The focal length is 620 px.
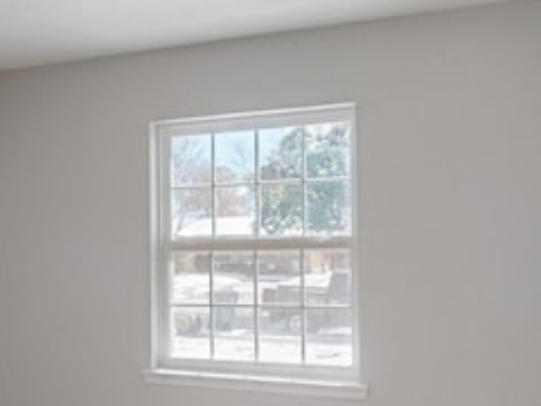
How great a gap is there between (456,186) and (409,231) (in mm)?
272

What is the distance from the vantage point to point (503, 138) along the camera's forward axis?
9.01 ft

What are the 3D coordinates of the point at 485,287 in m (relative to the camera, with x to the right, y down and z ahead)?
(0.89, 0.37, 2.71)

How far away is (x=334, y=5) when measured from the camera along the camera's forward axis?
9.09ft

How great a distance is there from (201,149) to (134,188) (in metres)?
0.41

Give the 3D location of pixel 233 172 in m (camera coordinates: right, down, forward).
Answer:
(-0.21, -0.14, 3.18)

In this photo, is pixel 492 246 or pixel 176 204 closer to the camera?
pixel 492 246

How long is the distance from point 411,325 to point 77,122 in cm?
202

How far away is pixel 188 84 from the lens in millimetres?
3184

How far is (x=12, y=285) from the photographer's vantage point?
3365 mm

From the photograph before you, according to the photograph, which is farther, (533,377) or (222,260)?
(222,260)

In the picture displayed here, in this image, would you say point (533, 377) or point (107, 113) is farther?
point (107, 113)

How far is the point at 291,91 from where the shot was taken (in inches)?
119

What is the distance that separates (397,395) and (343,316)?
1.41 feet

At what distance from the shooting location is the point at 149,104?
3234 mm

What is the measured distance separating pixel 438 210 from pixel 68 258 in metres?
1.91

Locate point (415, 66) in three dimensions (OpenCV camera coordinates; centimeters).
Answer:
(62, -58, 287)

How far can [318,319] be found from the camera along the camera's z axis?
2985 millimetres

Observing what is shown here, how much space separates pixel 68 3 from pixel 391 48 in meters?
1.42

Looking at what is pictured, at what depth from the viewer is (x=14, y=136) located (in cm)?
343

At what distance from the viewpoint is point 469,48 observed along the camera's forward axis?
282 cm
